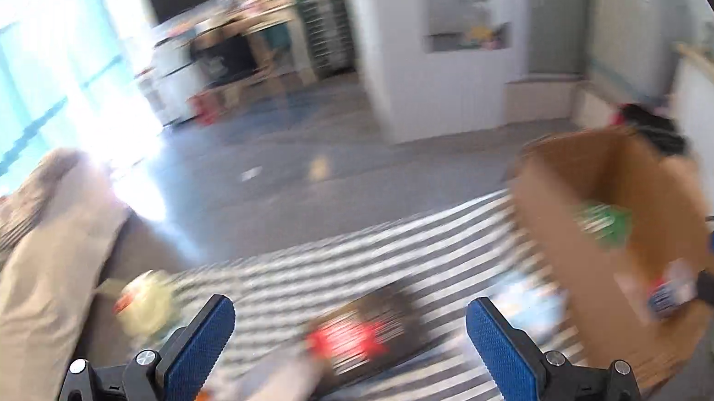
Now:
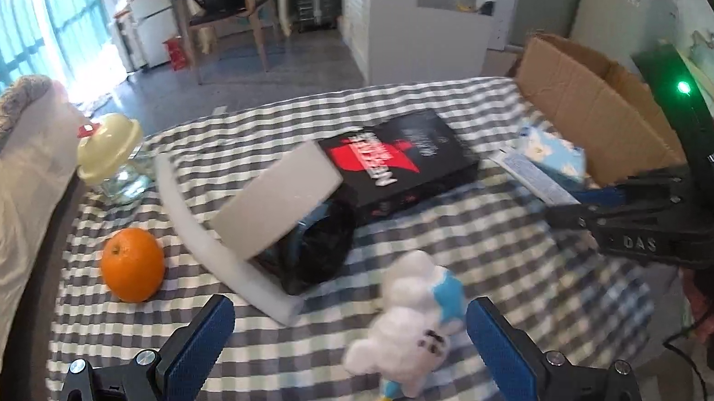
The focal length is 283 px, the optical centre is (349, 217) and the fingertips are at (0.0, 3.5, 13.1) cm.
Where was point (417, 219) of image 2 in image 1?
[373, 388]
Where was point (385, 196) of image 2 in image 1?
[348, 379]
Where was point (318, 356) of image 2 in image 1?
out of view
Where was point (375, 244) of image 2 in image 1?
out of view
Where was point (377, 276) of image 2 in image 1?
out of view
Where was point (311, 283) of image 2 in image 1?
out of view
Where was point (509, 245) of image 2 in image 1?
out of view
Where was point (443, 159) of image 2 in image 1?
[403, 342]
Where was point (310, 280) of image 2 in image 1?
out of view
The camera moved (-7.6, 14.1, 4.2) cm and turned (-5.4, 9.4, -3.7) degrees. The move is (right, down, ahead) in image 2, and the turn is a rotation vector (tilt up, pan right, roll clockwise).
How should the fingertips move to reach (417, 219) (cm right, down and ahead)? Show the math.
Same point in image 1: (373, 388)
Lens distortion: too large to triangulate
Depth by eye: about 20.6 cm
Right of the camera = (x - centre x) * depth / focal length = (417 - 349) * 20.6 / 283 = 4.9 cm
Down from the camera = (y - centre y) * depth / focal length = (219 - 217) * 20.6 / 283 = 0.1 cm
Offset = (right, down, depth) - fingertips = (4.9, 0.1, 20.6) - (0.0, 3.5, 13.1) = (4.9, -3.4, 7.5) cm
Between the fingers? no
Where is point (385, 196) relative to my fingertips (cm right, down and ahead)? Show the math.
Same point in image 1: (348, 379)
Lens distortion: too large to triangulate
Depth by eye: about 19.2 cm
Right of the camera = (x - centre x) * depth / focal length = (385 - 349) * 19.2 / 283 = 2.4 cm
Down from the camera = (y - centre y) * depth / focal length = (196 - 217) * 19.2 / 283 = -1.4 cm
Offset = (right, down, depth) - fingertips = (2.4, -1.4, 19.2) - (0.0, 3.5, 13.1) = (2.4, -4.9, 6.1) cm
Between the fingers? no
